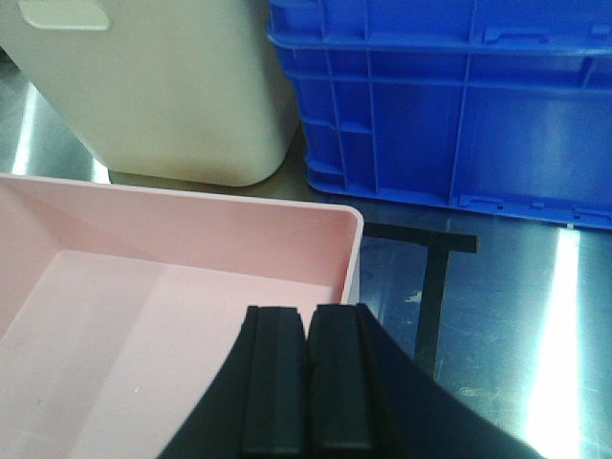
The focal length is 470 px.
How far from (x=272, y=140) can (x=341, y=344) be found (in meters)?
0.369

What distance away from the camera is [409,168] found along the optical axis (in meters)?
0.420

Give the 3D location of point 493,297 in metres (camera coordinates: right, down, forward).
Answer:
(0.144, 0.066, 0.376)

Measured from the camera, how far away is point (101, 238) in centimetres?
43.3

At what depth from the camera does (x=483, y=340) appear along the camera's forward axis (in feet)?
1.166

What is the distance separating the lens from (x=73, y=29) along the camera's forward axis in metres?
0.352

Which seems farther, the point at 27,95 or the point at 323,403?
the point at 27,95

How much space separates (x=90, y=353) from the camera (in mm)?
394

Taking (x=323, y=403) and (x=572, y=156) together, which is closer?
(x=323, y=403)

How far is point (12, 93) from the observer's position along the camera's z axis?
2.276 ft

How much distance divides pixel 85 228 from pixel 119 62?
15.1 centimetres

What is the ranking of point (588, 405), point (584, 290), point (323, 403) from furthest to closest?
point (584, 290), point (588, 405), point (323, 403)

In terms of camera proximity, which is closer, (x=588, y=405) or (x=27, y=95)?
(x=588, y=405)

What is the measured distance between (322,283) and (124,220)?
173 millimetres

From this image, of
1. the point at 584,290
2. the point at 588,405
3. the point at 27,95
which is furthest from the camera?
the point at 27,95

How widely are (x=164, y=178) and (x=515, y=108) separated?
0.348 metres

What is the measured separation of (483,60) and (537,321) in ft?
0.637

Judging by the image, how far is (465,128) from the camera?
36.8 cm

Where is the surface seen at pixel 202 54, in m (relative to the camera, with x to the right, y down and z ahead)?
(-0.078, -0.116, 0.348)

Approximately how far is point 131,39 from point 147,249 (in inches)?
6.96

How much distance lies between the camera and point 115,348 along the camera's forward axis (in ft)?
1.288

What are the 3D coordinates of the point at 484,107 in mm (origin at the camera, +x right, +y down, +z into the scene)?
(126, -77, 347)

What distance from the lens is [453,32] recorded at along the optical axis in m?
0.312
